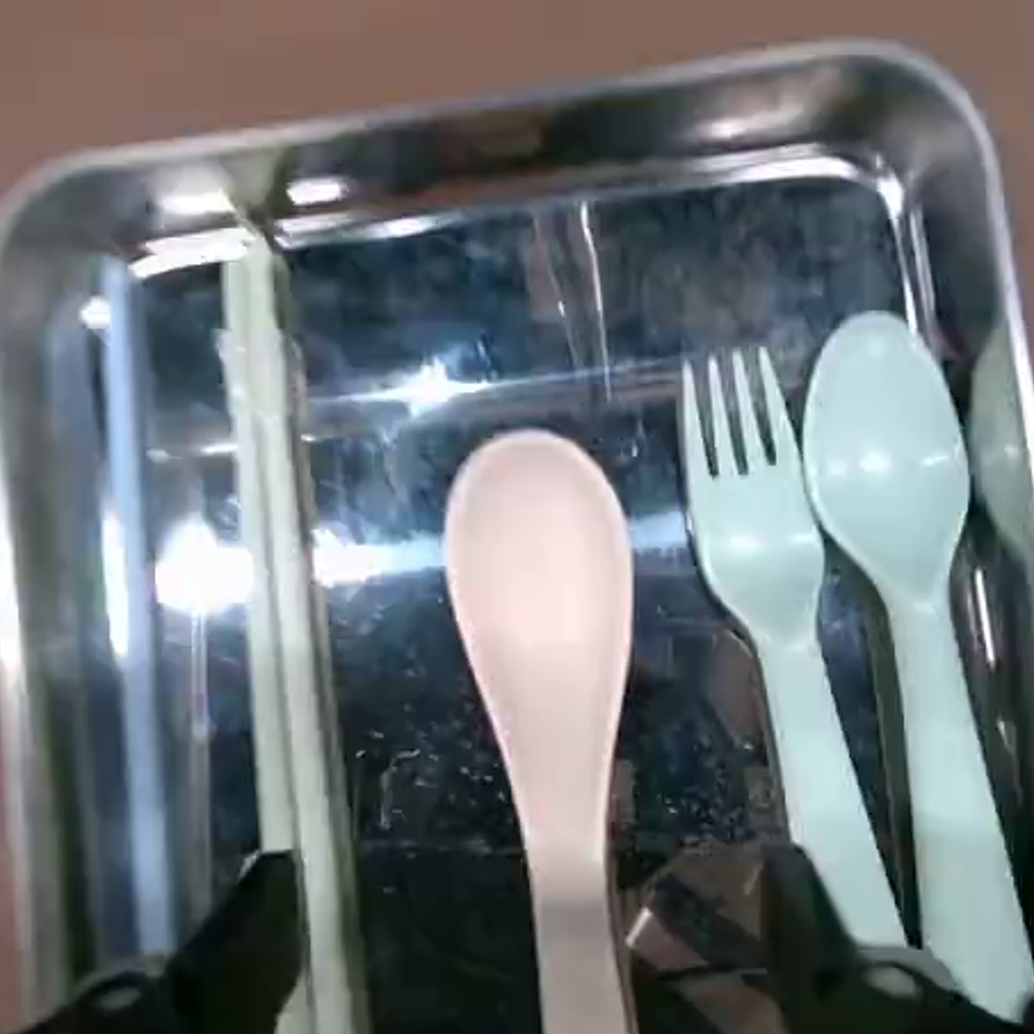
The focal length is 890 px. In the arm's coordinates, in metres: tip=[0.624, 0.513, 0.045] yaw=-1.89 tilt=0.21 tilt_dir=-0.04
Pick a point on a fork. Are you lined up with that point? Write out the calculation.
Fork: pixel (770, 571)
Spot straight below the gripper: (550, 834)
Error right in the image ≈ 0.044 m
Error up in the image ≈ 0.051 m
Image right, in the arm's axes = (cos(yaw), sin(yaw)) = (cos(-1.89), sin(-1.89)) = (-0.314, -0.949)
Image up, in the arm's axes = (-sin(yaw), cos(yaw)) = (0.949, -0.314)
Move = error right × image right + error up × image up = 0.044 × (-0.314, -0.949) + 0.051 × (0.949, -0.314) = (0.035, -0.058) m
Target = tip + move = (0.624, 0.513) + (0.035, -0.058) = (0.659, 0.455) m
Distance to move = √(0.035² + (-0.058)²) = 0.068 m
Lined up (within 0.02 m)? 0.068 ≥ 0.02, so no
